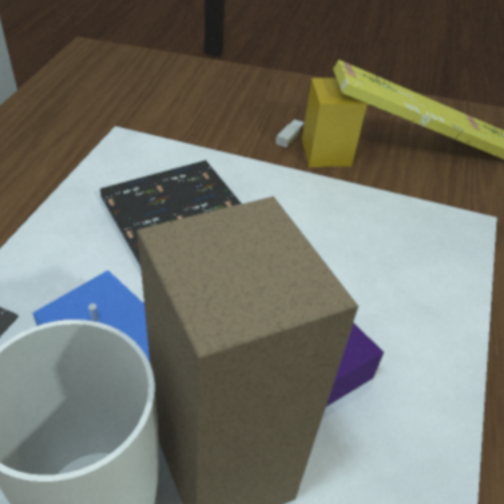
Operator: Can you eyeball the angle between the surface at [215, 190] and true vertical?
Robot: 90 degrees
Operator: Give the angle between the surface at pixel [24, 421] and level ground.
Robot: 88 degrees
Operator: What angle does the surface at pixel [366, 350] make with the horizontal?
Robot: 0 degrees
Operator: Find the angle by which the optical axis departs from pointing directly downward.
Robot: 46 degrees
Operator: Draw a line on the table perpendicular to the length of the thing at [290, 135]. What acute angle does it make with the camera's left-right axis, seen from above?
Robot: 24 degrees
